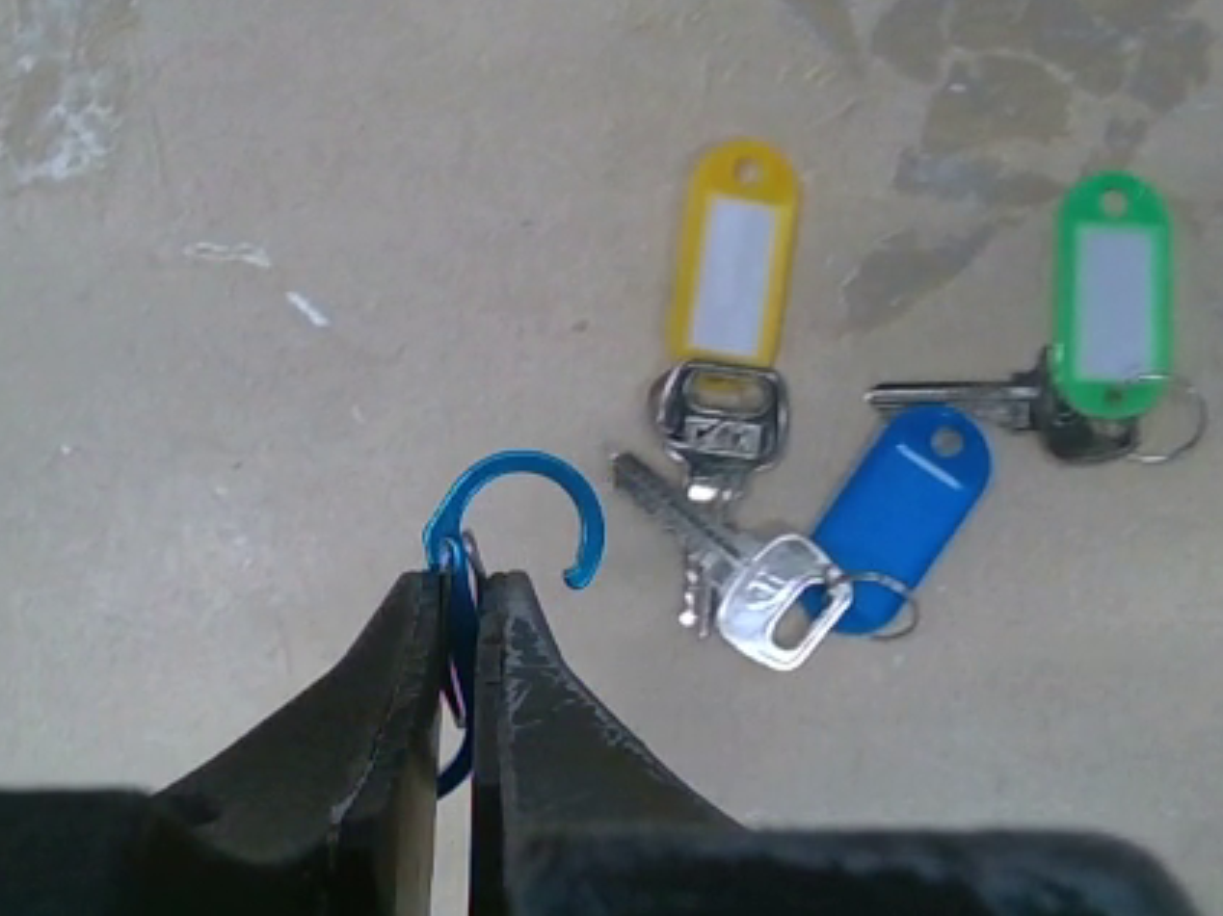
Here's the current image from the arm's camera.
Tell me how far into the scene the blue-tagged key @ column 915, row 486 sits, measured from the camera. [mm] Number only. 217
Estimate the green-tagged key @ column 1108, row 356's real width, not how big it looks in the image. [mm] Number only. 22
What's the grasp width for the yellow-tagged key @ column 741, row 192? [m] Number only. 0.022
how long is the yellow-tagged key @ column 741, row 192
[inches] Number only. 1.7
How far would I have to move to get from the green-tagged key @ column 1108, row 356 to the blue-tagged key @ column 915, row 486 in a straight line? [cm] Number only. 4.7
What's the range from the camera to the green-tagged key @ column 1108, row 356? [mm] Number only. 219
